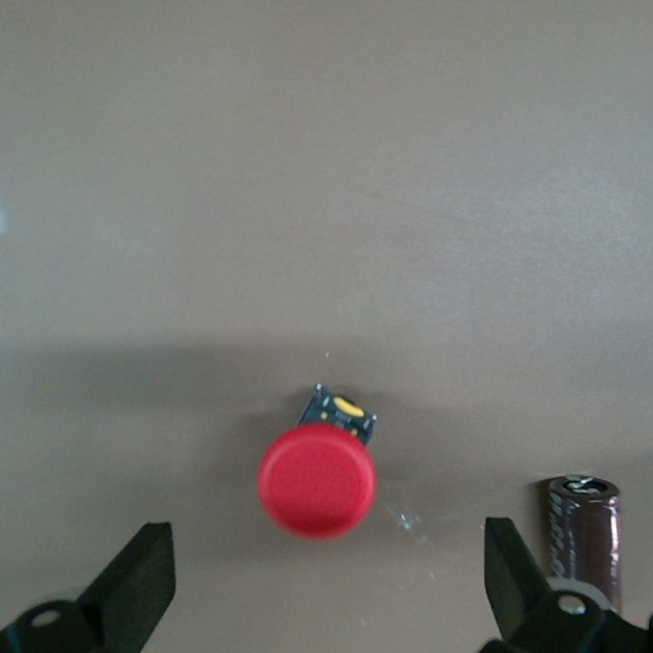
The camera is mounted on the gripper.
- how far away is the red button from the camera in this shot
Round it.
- Around 18 cm.
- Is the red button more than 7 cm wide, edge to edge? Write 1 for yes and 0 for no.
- 0
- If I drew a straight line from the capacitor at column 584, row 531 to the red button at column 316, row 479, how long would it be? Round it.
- Around 13 cm.
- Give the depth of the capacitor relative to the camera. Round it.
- Around 23 cm.
